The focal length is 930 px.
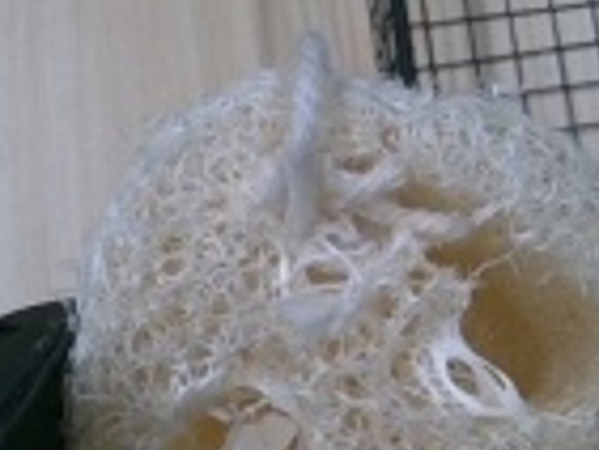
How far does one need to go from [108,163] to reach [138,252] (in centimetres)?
20.5

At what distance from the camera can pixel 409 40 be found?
0.203m

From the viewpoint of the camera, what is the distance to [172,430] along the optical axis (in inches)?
3.22

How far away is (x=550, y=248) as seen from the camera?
8.4 cm

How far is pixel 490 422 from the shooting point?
0.264 ft

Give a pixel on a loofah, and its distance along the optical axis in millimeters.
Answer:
(375, 422), 81 millimeters

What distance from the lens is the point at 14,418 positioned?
73mm

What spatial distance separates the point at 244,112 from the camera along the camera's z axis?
0.086 m

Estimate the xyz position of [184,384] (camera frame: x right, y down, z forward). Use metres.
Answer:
(-0.010, 0.014, 0.081)

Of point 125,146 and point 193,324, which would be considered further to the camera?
point 125,146

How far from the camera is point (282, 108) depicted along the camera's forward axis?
0.280 ft

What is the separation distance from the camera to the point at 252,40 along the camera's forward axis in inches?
11.43

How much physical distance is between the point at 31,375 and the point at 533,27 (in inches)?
9.44

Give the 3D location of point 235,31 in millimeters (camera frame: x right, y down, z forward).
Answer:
(-20, -59, 291)

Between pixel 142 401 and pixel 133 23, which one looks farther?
pixel 133 23

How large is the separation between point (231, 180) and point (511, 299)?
0.092ft
